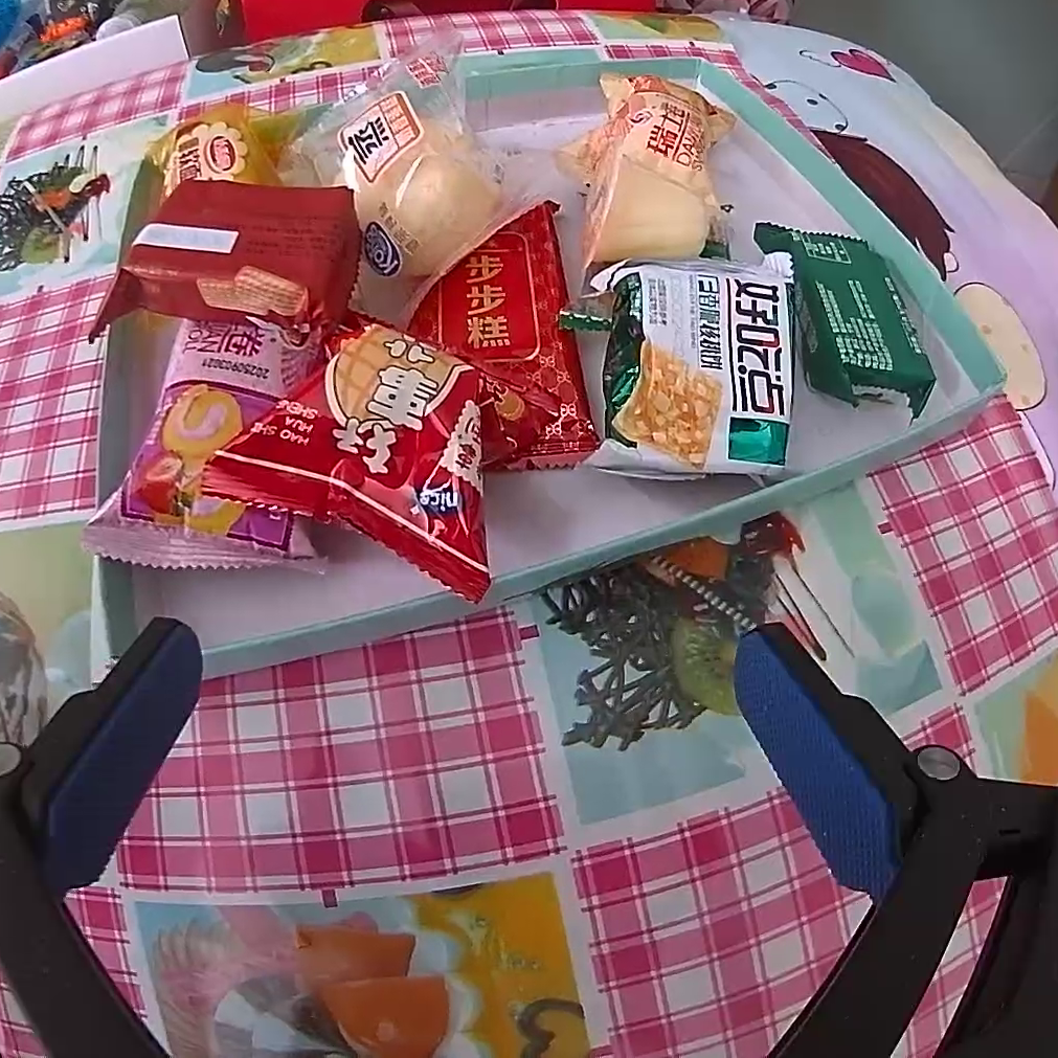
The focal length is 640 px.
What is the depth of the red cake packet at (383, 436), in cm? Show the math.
Actual size ≈ 4.7 cm
Endpoints: (348, 524), (422, 341)
Apparent size = √((422 - 348)² + (524 - 341)²) = 197 px
Depth = focal length · actual size / apparent size = 640 · 4.7 / 197 = 15.3 cm
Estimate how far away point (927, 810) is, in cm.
5.2
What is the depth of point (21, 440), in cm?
21.0
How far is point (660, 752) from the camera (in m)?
0.15
